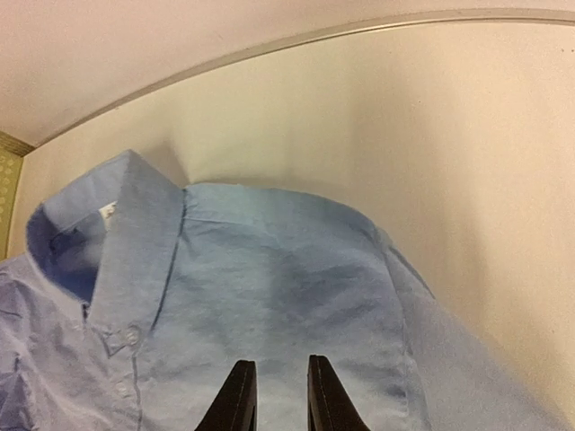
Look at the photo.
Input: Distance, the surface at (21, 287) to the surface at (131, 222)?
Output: About 7.6 inches apart.
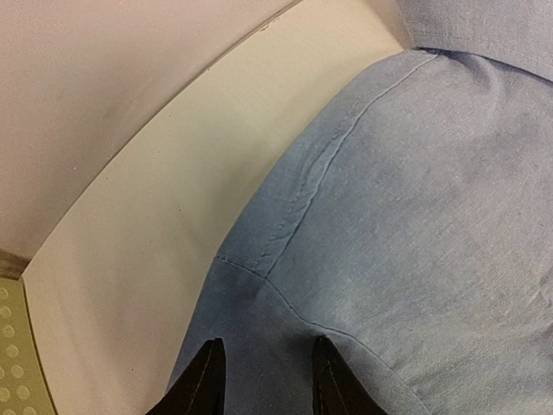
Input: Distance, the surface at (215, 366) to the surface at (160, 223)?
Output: About 3.2 inches apart.
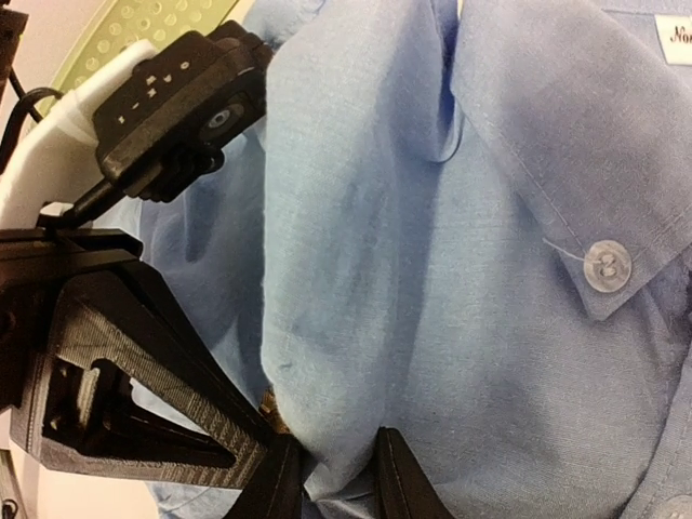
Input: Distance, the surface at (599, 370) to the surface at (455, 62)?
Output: About 4.0 inches apart.
